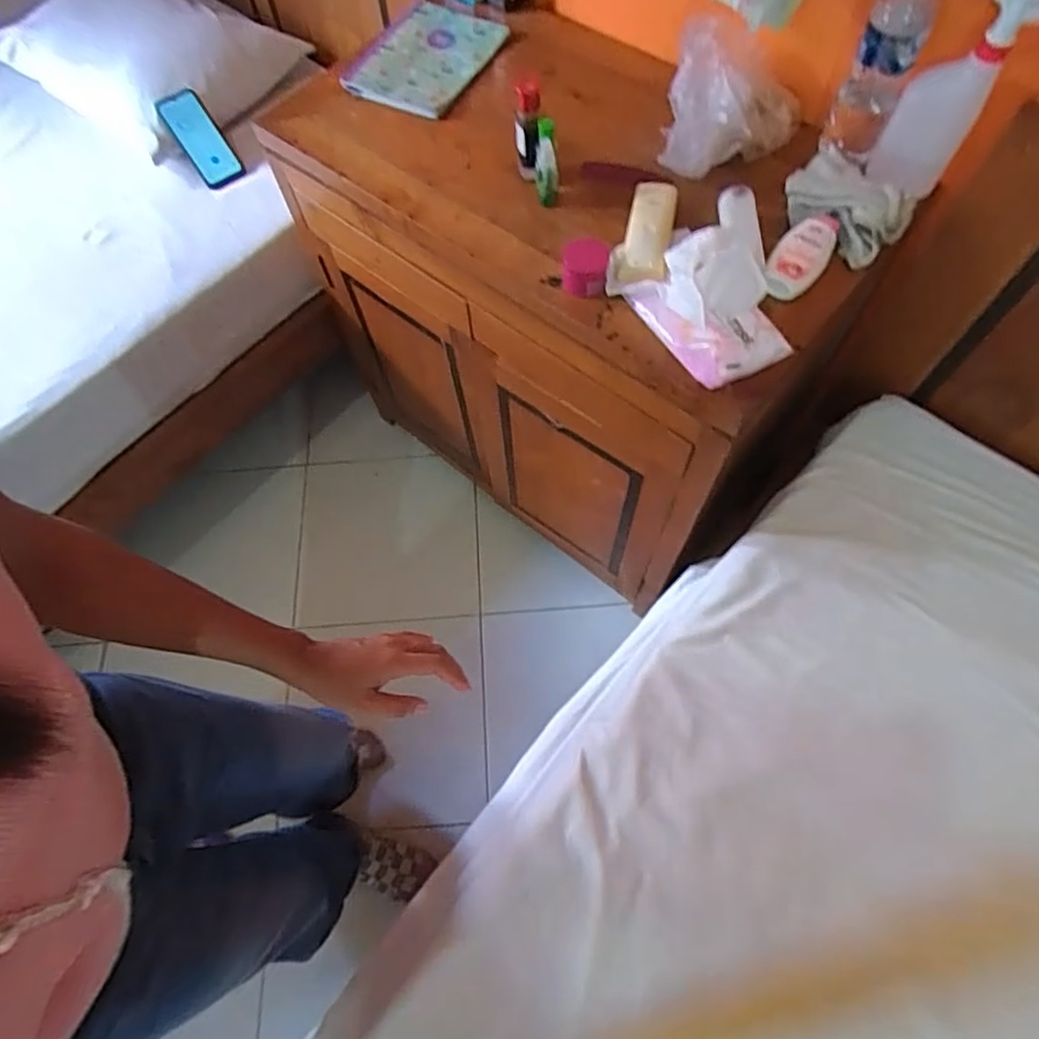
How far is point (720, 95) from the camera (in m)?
0.730
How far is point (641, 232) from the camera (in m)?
0.740
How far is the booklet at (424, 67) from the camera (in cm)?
93.1
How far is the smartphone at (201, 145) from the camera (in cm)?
117.4
